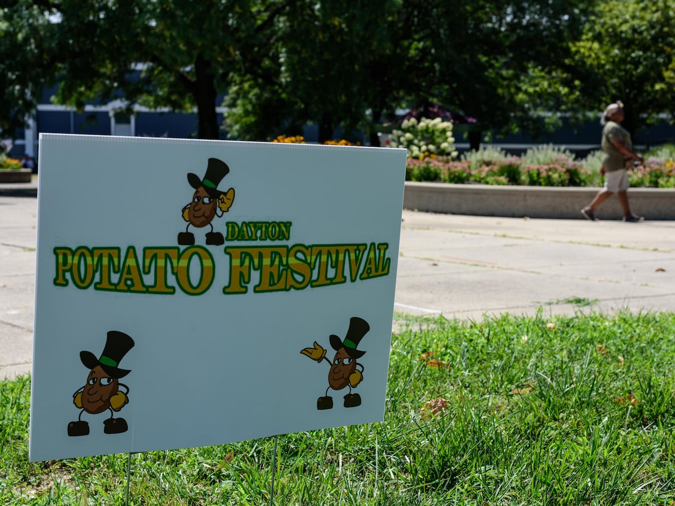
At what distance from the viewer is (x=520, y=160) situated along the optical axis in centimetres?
1816

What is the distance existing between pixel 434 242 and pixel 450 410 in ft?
25.7

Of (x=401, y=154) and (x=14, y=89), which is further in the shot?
(x=14, y=89)

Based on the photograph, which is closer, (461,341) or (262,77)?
(461,341)

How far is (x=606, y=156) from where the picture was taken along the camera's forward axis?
14143 millimetres

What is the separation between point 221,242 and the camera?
2071 mm

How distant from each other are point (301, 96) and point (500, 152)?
6973 mm

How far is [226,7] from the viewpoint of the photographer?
2095 centimetres

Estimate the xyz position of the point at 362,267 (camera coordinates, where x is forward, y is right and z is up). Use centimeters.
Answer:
(237, 7, -4)

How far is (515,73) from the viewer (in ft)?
107

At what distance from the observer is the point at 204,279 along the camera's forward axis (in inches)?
81.6

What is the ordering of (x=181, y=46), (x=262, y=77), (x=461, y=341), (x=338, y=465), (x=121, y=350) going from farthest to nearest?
(x=262, y=77)
(x=181, y=46)
(x=461, y=341)
(x=338, y=465)
(x=121, y=350)

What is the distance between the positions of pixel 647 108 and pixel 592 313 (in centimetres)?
3183

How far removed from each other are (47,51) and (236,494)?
22135 millimetres

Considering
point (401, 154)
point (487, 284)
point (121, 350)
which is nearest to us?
point (121, 350)

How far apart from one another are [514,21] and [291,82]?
35.6ft

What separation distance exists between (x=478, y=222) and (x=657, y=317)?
870cm

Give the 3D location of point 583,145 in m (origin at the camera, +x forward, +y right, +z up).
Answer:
(55.91, 16.87, 7.36)

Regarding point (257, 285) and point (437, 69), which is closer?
point (257, 285)

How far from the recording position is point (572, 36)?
3001cm

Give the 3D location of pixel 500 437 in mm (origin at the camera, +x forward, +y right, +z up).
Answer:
(3075, 613, -696)

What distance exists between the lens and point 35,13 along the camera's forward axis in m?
22.6

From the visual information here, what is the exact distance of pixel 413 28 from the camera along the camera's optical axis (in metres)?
29.2
